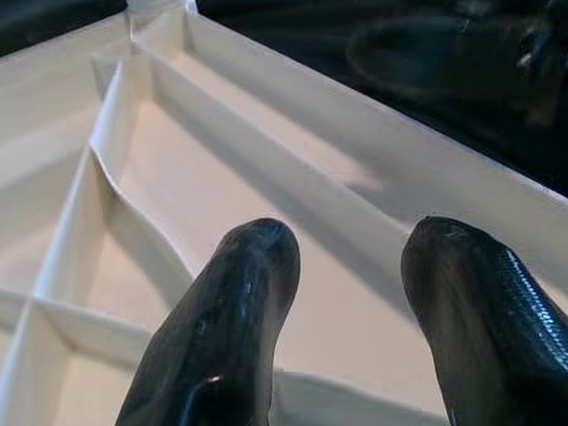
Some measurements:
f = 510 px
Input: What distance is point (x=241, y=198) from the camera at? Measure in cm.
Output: Approximately 21.0 centimeters
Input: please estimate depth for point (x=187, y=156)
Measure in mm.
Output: Approximately 240 millimeters
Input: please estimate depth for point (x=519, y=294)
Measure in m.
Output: Approximately 0.065 meters
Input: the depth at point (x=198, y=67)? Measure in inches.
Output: Approximately 12.0 inches
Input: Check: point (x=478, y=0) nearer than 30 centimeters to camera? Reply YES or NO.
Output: YES
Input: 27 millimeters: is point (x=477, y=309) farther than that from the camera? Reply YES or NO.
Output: YES
